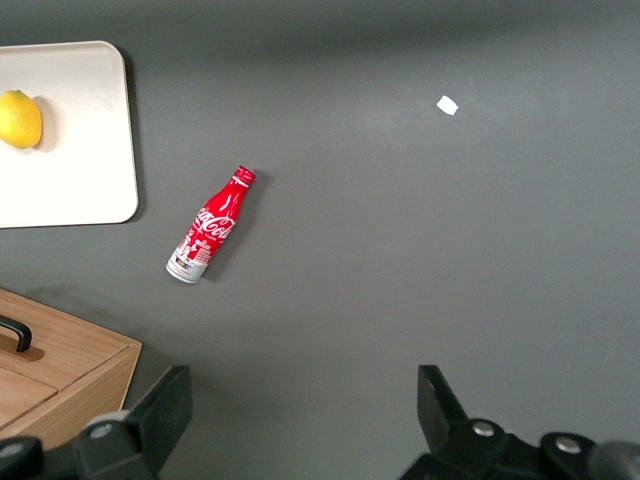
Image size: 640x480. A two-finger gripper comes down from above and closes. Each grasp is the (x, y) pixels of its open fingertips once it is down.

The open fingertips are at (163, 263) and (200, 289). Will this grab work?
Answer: No

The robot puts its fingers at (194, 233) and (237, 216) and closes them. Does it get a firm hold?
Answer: No

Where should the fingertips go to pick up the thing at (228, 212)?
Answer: [[196, 211], [234, 238]]

